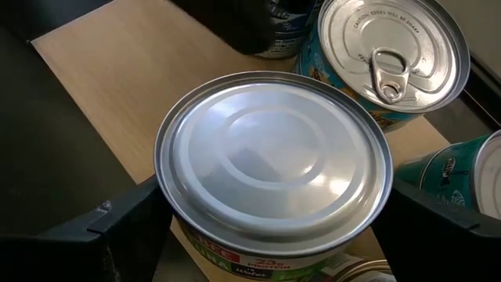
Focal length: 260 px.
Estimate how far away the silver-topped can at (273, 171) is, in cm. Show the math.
Physical size ≈ 7.7 cm
Edge pixels: (197, 88), (342, 247)
Size in pixels = √((342 - 197)² + (247 - 88)²) = 215 px
Depth = focal length · physical size / size in pixels = 260 · 7.7 / 215 = 9.3 cm
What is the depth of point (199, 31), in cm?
20.4
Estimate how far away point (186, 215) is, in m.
0.08
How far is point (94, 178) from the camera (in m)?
0.20
